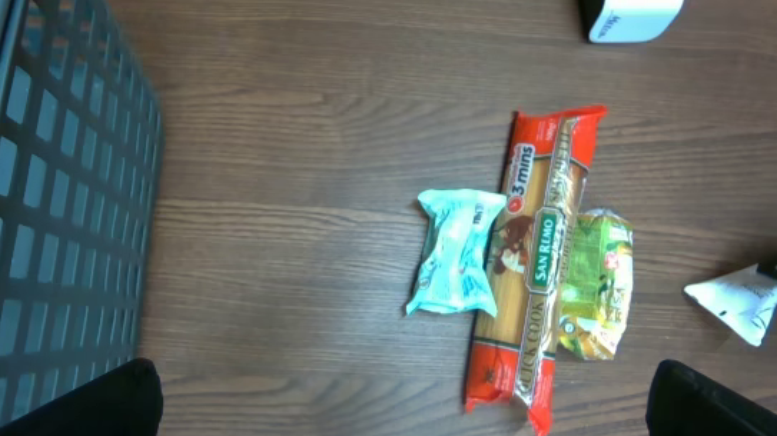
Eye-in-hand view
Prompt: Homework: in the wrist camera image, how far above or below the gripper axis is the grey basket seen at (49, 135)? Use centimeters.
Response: up 0.3 centimeters

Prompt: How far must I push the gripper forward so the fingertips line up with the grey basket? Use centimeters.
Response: 17.9 centimeters

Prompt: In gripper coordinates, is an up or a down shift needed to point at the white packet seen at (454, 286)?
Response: down

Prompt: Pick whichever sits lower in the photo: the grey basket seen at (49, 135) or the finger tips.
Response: the finger tips

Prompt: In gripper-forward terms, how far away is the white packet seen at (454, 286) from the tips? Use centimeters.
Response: 28.2 centimeters

